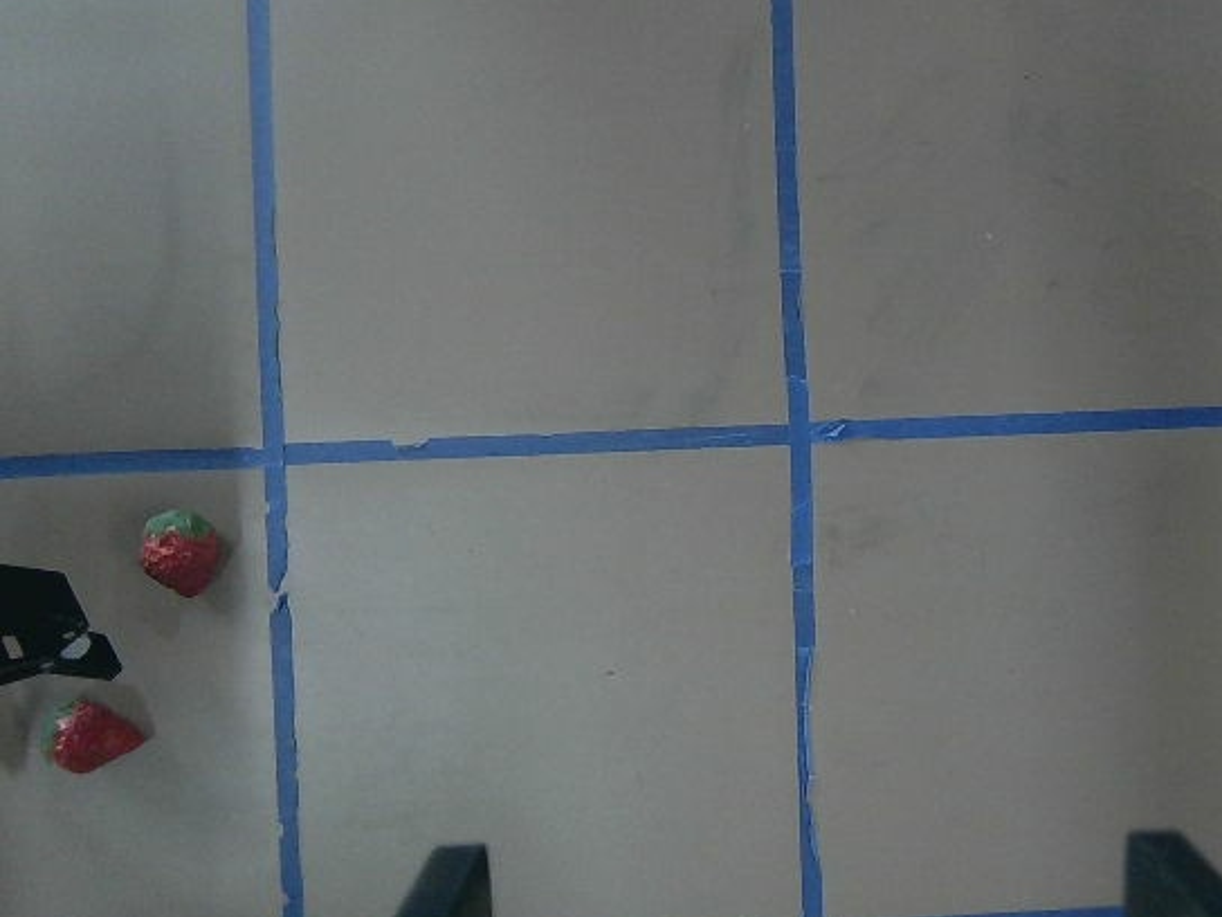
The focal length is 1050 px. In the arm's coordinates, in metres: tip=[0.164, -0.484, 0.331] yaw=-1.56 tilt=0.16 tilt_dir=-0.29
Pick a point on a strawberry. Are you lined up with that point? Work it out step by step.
Strawberry: pixel (183, 540)
Spot straight below the gripper: (724, 641)
Error right in the picture: about -0.236 m
Error up in the picture: about 0.053 m
Picture right, in the arm's axes = (cos(yaw), sin(yaw)) = (cos(-1.56), sin(-1.56)) = (0.011, -1.000)
Picture up, in the arm's axes = (-sin(yaw), cos(yaw)) = (1.000, 0.011)
Move = error right * picture right + error up * picture up = -0.236 * (0.011, -1.000) + 0.053 * (1.000, 0.011) = (0.050, 0.237) m
New position = tip + move = (0.164, -0.484) + (0.050, 0.237) = (0.214, -0.247) m
Distance to move = sqrt(0.050^2 + 0.237^2) = 0.242 m
Lined up (within 0.02 m)? 0.242 >= 0.02, so no
